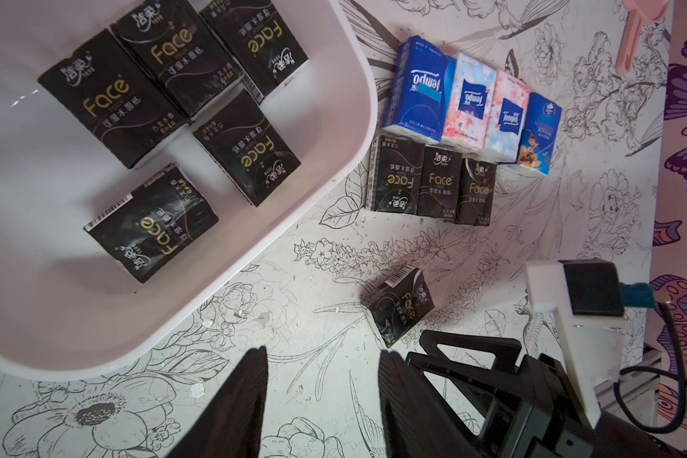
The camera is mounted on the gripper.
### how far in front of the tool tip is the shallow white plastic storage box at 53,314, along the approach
5.3cm.

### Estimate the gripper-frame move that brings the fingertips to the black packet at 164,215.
10.3cm left, 0.7cm up, 9.4cm forward.

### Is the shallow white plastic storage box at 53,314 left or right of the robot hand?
Left.

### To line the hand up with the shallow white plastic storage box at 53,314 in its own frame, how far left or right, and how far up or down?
15.6cm left, 3.2cm down.

